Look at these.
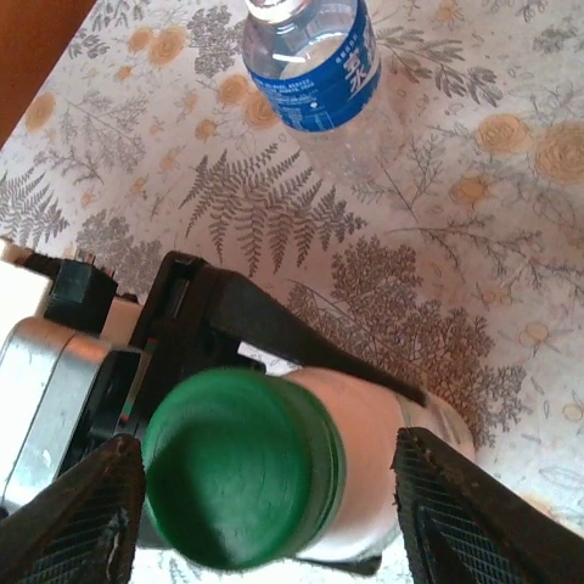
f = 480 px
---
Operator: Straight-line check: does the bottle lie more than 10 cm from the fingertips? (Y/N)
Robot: Y
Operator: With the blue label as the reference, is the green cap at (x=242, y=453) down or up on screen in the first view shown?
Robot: down
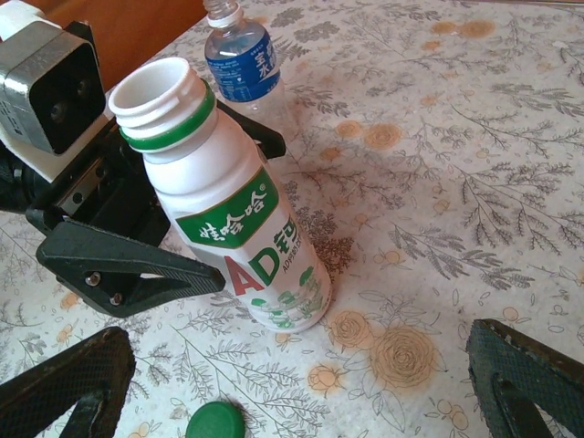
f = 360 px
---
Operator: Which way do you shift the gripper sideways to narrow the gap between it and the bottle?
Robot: left
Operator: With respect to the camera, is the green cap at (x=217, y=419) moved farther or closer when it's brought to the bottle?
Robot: closer
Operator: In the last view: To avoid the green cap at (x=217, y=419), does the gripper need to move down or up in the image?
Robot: up
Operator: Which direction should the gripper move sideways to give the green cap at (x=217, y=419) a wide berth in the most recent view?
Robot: right
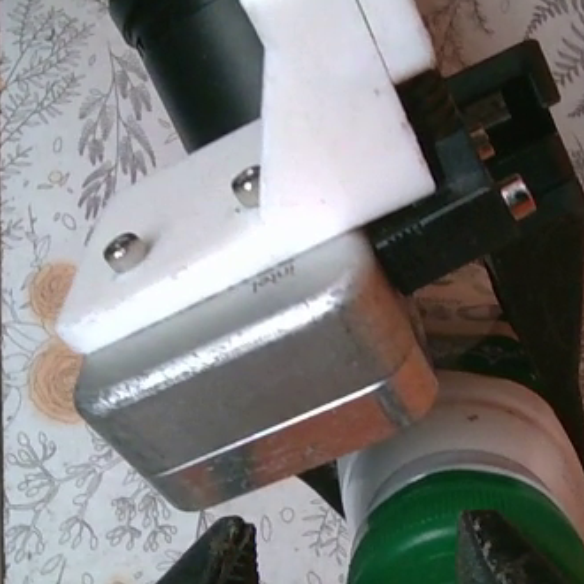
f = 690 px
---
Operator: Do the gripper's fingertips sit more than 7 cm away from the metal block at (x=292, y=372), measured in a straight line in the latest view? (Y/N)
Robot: N
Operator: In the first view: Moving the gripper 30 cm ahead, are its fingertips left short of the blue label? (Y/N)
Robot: N
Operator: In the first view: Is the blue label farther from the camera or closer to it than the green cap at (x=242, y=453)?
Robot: farther
